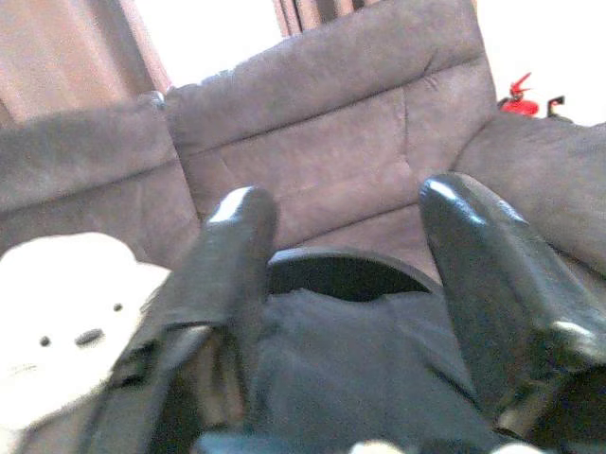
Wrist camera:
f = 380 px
- Could you estimate how far pixel (518, 272) is from the camera?
- ~6.1 cm
- Give the depth of pixel (232, 230) relative to the camera.
- ~7.1 cm
- From the camera, how far is pixel (137, 176)?
- ~98.4 cm
- distance from pixel (518, 272) to pixel (232, 230)?
- ~4.9 cm
